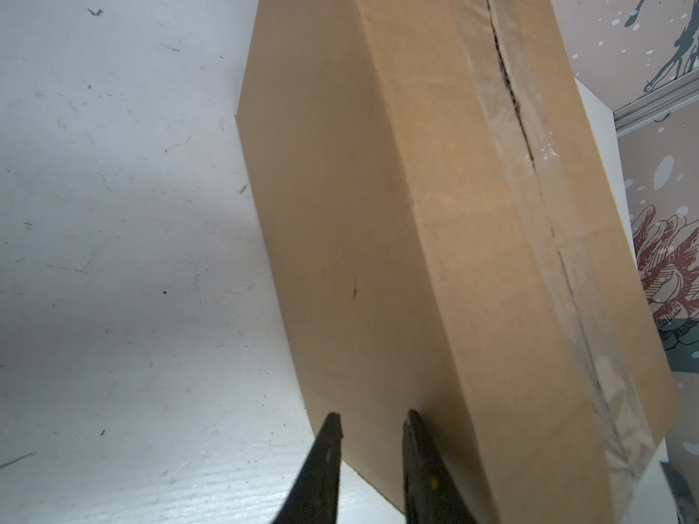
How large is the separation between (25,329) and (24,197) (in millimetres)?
67

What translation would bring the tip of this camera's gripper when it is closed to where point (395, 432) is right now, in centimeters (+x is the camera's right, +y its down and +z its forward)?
(1.1, 1.1, 1.6)

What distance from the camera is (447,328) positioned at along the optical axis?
79mm

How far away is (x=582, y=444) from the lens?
0.095m

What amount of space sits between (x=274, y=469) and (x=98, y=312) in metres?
0.138

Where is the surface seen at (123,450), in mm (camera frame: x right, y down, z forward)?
(-122, 96, 171)

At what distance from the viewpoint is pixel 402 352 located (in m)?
0.097

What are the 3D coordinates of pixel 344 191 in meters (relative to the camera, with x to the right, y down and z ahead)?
(-0.001, -0.025, 0.110)

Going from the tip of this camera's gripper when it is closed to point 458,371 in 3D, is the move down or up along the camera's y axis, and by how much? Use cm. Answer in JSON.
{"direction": "up", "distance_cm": 2.1}

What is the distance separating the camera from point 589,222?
0.125 metres

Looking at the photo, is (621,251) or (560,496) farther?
(621,251)

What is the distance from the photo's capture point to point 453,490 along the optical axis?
0.207 feet

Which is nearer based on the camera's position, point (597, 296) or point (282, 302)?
point (597, 296)

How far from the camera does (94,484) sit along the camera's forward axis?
0.165m

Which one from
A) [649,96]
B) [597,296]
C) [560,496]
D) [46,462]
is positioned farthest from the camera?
[649,96]

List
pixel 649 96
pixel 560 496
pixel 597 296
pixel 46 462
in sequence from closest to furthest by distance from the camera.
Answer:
pixel 560 496 → pixel 597 296 → pixel 46 462 → pixel 649 96

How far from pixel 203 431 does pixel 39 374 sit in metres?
0.085

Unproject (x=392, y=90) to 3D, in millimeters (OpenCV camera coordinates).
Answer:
(13, -47, 85)

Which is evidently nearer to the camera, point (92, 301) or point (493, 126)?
point (493, 126)

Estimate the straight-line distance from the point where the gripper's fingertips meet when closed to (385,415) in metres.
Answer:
0.023

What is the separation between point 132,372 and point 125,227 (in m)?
0.080

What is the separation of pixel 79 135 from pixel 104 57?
0.179ft

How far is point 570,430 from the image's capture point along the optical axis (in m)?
0.093

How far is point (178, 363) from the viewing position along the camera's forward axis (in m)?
0.188

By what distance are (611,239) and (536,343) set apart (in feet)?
0.273

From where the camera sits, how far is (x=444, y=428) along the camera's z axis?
0.284 feet

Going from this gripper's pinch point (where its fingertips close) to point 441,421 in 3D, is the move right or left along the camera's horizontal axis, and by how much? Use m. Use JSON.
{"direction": "right", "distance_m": 0.021}
